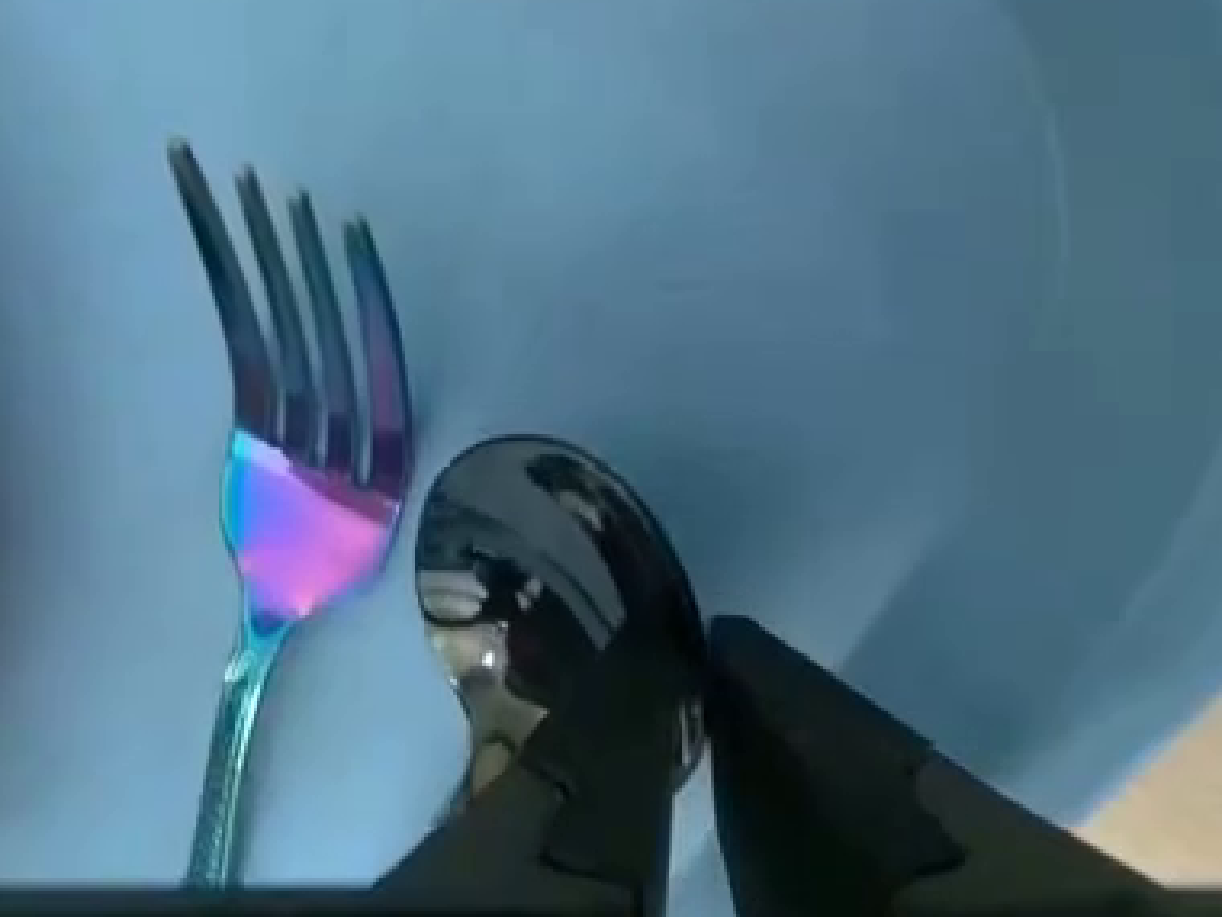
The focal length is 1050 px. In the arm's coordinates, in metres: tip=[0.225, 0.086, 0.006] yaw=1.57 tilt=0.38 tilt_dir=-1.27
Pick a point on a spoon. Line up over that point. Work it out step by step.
Spoon: pixel (541, 590)
Spot straight below the gripper: (731, 603)
Gap right in the picture ≈ -0.020 m
Gap up in the picture ≈ 0.002 m
Picture right, in the arm's axes = (cos(yaw), sin(yaw)) = (cos(1.57), sin(1.57)) = (0.001, 1.000)
Picture up, in the arm's axes = (-sin(yaw), cos(yaw)) = (-1.000, 0.001)
Move = gap right × picture right + gap up × picture up = -0.020 × (0.001, 1.000) + 0.002 × (-1.000, 0.001) = (-0.002, -0.020) m
New position = tip + move = (0.225, 0.086) + (-0.002, -0.020) = (0.223, 0.066) m
Distance to move = √((-0.002)² + (-0.020)²) = 0.02010 m
Already lined up (within 0.02 m)? 0.02010 ≥ 0.02, so no
